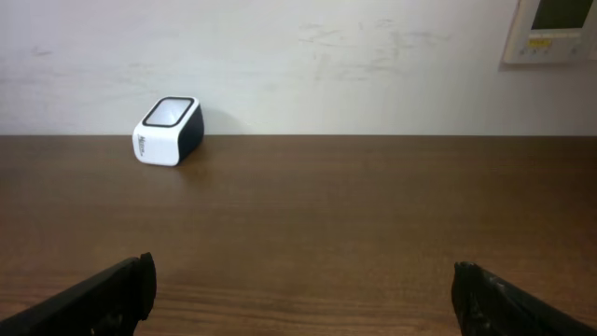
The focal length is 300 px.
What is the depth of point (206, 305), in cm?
28.4
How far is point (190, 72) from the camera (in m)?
0.59
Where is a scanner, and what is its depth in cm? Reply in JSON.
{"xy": [168, 131], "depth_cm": 50.8}
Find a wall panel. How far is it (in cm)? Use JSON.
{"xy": [555, 29], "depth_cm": 54.0}
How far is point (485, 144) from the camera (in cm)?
57.7
